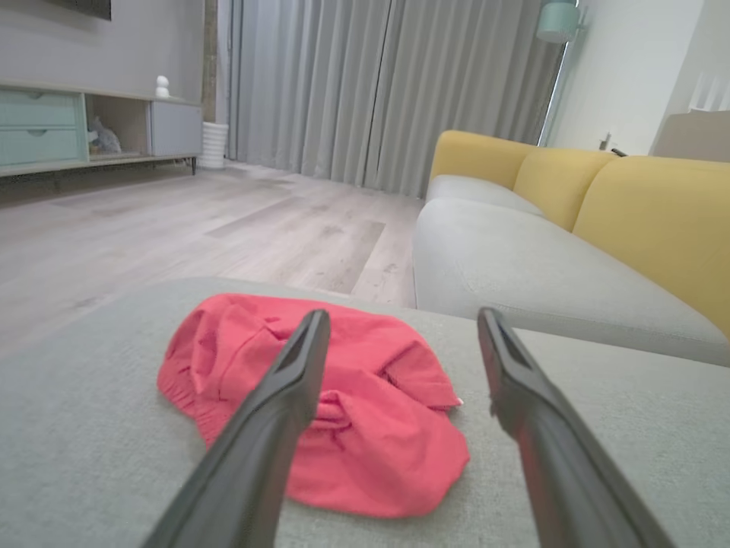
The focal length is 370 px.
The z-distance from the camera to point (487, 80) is 329.1 centimeters.
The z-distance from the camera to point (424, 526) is 18.9 centimeters.
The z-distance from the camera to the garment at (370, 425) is 20.6 centimeters.
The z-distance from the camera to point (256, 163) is 385.4 centimeters.
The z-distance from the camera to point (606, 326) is 60.7 centimeters.
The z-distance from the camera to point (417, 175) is 366.3 centimeters.
